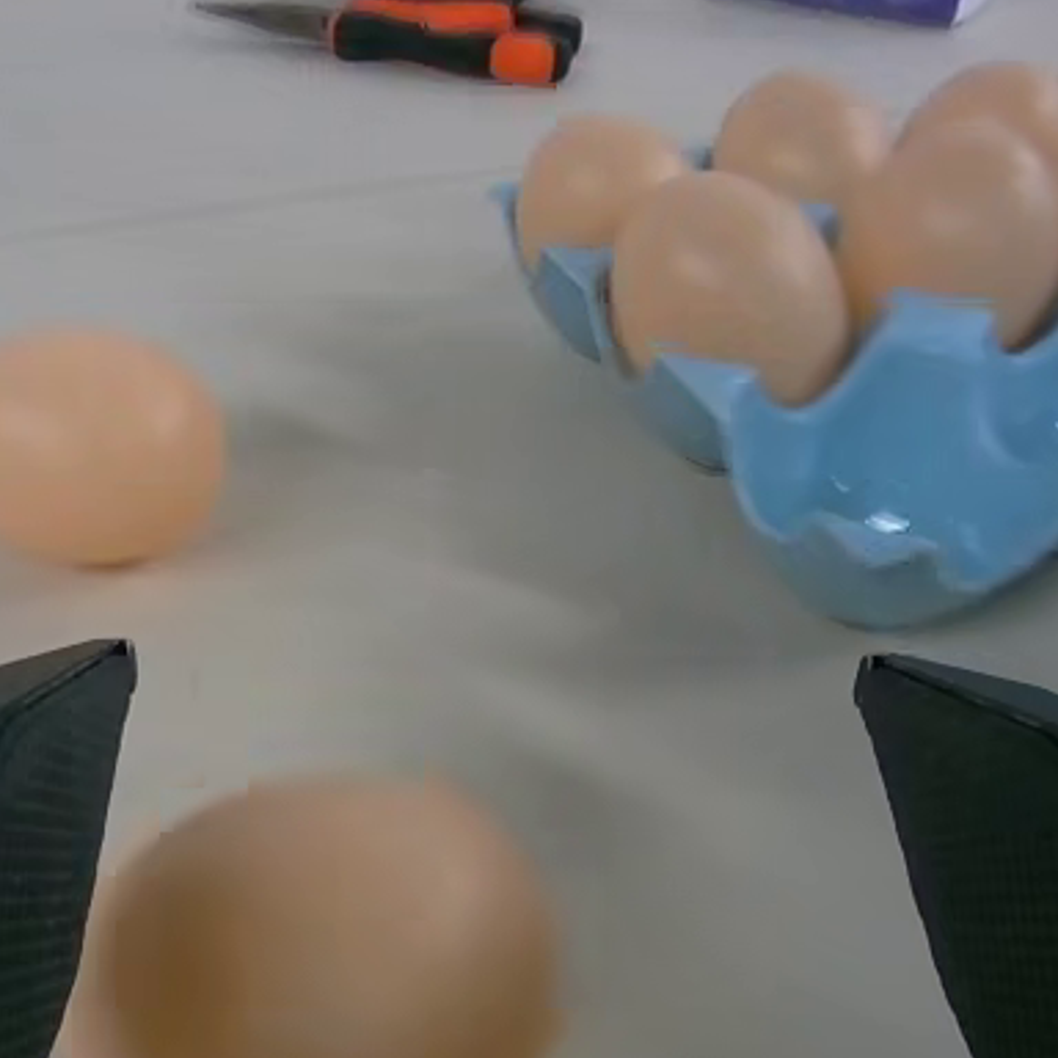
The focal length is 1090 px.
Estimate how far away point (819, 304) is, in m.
0.195
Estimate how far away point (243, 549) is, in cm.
20.0
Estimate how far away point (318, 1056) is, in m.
0.096
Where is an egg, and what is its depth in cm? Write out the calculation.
Pixel: (593, 169)
Edge pixels: (522, 244), (645, 125)
Apparent size = sqrt((645 - 522)^2 + (244 - 125)^2) = 171 px
True size: about 3.5 cm
Distance from the camera = focal length * true size / apparent size = 1090 * 3.5 / 171 = 22.3 cm
